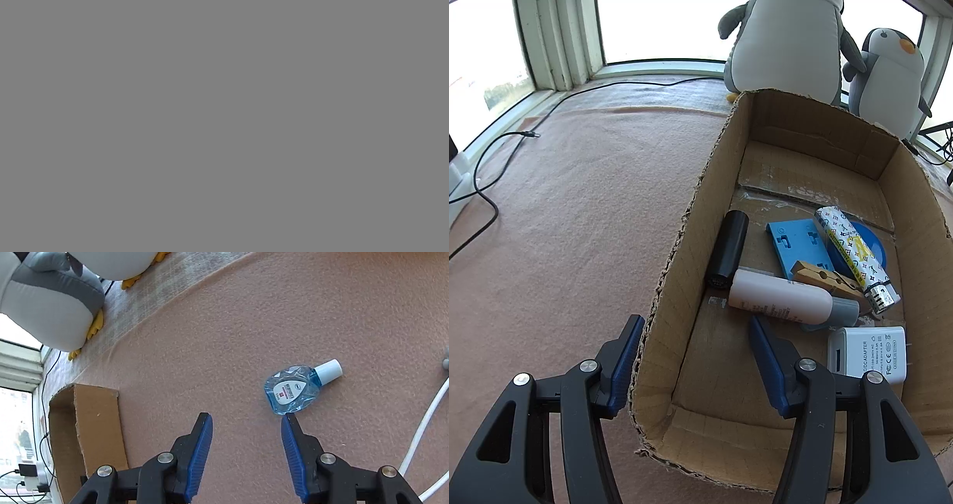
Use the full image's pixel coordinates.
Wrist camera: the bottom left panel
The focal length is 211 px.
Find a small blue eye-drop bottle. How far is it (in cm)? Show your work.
Position in the image: (293, 388)
Opposite edges: (268, 400), (341, 367)
Span in pixels = √((341 - 268)² + (400 - 367)²) = 80 px
Real span ≈ 5.5 cm
Distance = focal length × real span / span in pixels = 211 × 5.5 / 80 = 14.5 cm
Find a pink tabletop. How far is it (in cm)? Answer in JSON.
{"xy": [347, 281], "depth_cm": 14.9}
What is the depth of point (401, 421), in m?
0.117
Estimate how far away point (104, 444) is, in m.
0.184
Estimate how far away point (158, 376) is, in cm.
20.9
